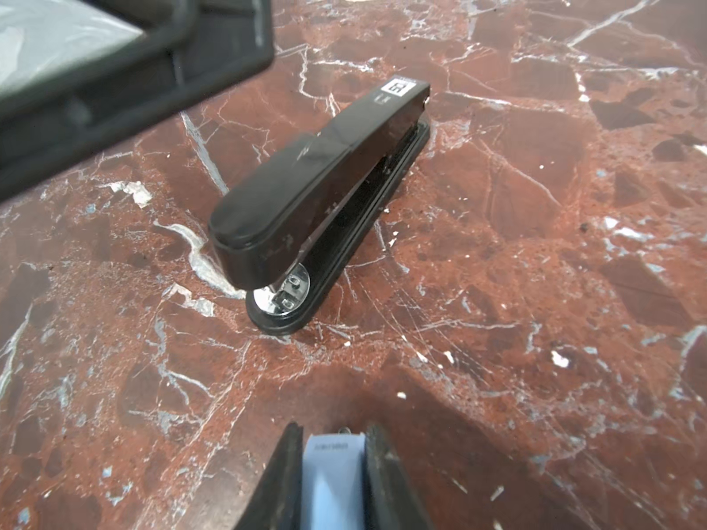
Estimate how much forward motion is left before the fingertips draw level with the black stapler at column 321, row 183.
~5.2 cm
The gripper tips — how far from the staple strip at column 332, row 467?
~1.1 cm
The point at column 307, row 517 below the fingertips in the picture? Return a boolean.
true
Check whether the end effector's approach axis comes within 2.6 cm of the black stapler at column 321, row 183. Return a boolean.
false
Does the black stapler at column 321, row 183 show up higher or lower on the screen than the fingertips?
higher
